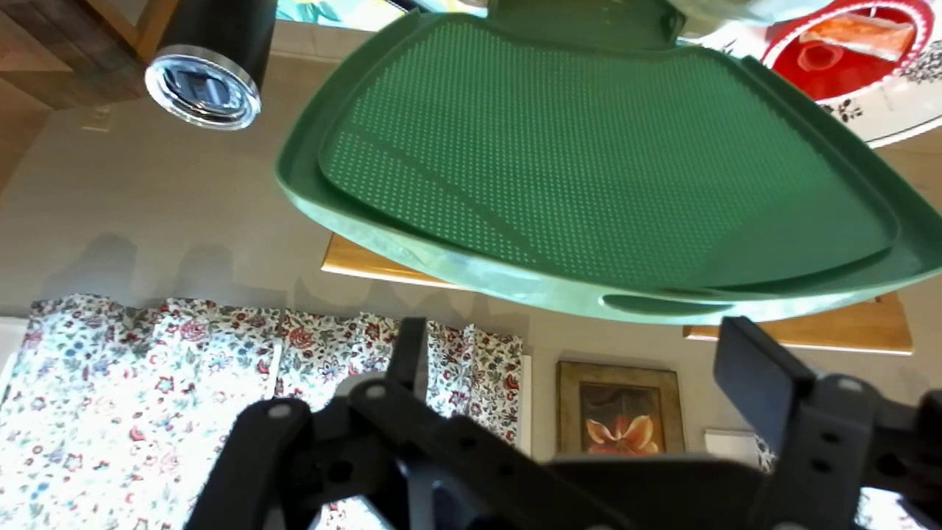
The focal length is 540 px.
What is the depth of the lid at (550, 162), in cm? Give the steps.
True size: about 27.3 cm
Endpoints: (277, 162), (884, 162)
Size in the image = 884 - 277 = 607 px
Depth = focal length * true size / size in the image = 540 * 27.3 / 607 = 24.3 cm
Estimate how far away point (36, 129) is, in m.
1.032
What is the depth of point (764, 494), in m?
0.076
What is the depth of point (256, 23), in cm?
49.3
